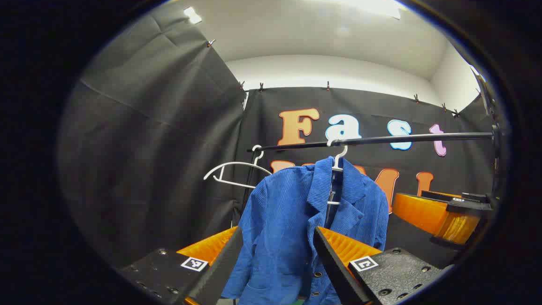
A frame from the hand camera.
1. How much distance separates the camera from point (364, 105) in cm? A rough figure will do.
87
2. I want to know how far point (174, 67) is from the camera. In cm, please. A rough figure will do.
46
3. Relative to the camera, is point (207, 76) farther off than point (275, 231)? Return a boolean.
True
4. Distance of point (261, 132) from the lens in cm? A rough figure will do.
109
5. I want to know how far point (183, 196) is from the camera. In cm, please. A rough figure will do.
63
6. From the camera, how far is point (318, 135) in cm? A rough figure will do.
90
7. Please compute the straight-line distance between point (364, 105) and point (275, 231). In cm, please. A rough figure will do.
105
